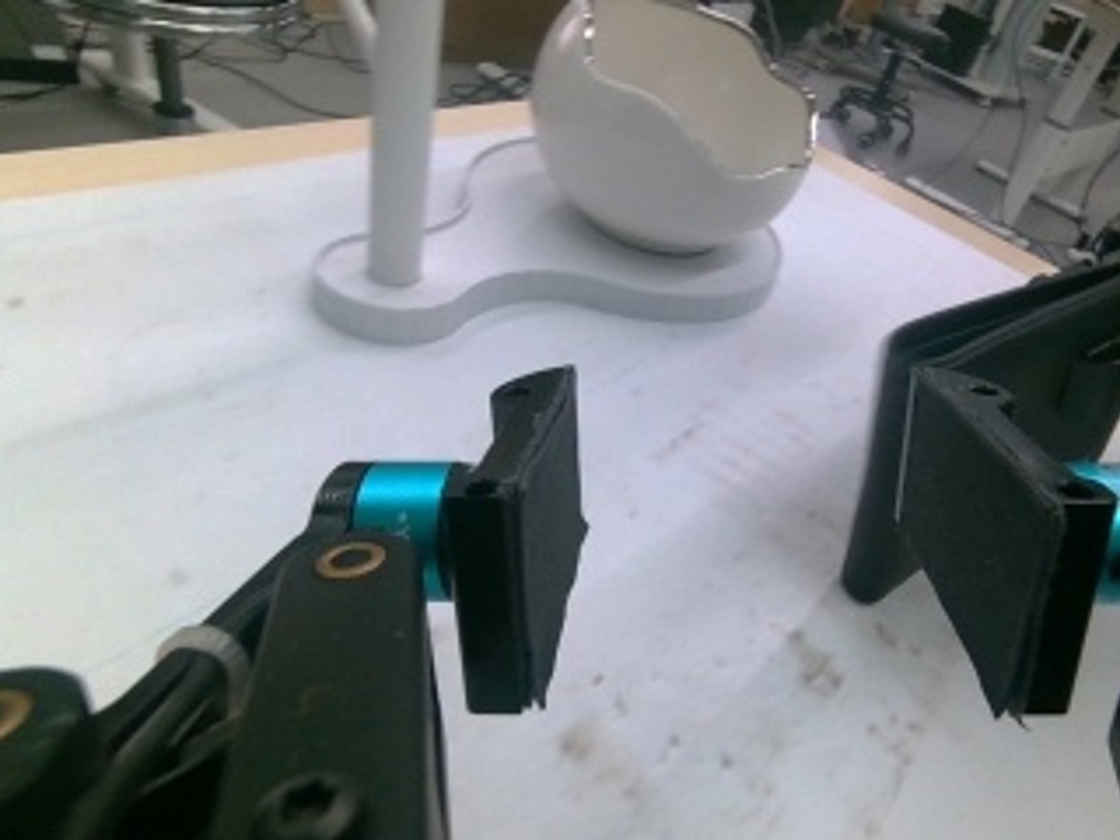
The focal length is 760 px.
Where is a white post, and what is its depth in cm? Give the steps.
Position in the image: (400, 253)
Edge pixels: (371, 142), (427, 143)
Size in pixels = √((427 - 371)² + (143 - 142)²) = 56 px
Physical size ≈ 1.9 cm
Depth = focal length × physical size / size in pixels = 760 × 1.9 / 56 = 25.8 cm
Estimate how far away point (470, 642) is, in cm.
8.3
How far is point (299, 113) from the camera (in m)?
1.840
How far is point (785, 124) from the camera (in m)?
0.383
